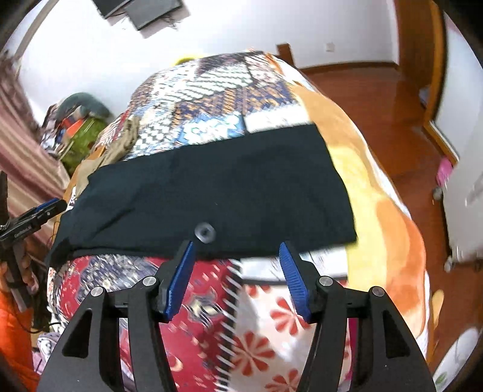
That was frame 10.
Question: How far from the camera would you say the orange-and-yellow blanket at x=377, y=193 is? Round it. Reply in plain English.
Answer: The image puts the orange-and-yellow blanket at x=377, y=193 at a depth of 19 centimeters.

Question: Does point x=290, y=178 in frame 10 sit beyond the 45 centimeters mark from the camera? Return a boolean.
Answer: False

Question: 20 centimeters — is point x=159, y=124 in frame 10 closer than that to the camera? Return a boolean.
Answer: False

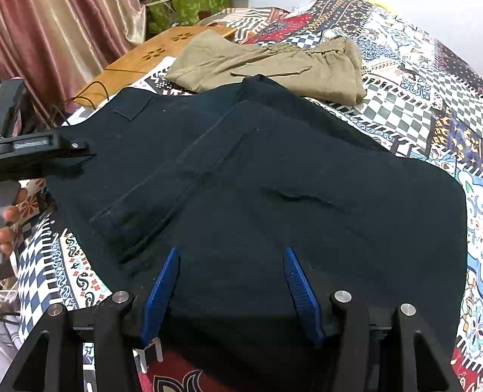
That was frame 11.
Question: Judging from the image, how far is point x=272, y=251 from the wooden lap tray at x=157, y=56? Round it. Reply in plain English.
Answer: From point x=272, y=251 to the wooden lap tray at x=157, y=56 it is 72 centimeters.

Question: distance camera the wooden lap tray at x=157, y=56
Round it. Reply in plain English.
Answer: Measured from the camera, the wooden lap tray at x=157, y=56 is 60 centimeters away.

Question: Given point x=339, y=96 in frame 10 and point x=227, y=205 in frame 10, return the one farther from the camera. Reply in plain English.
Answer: When point x=339, y=96 in frame 10 and point x=227, y=205 in frame 10 are compared by camera distance, the farther is point x=339, y=96 in frame 10.

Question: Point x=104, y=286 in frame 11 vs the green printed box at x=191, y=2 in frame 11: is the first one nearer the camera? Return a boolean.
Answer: True

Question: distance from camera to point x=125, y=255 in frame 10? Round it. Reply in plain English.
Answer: The distance between the lens and point x=125, y=255 in frame 10 is 17 centimeters.

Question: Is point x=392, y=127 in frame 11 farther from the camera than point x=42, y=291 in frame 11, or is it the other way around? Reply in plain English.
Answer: Of point x=392, y=127 in frame 11 and point x=42, y=291 in frame 11, the camera is farther from point x=392, y=127 in frame 11.

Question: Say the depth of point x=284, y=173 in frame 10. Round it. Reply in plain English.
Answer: The estimated depth of point x=284, y=173 in frame 10 from the camera is 20 centimeters.

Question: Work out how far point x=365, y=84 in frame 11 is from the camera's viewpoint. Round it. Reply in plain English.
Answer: Point x=365, y=84 in frame 11 is at a depth of 27 centimeters.

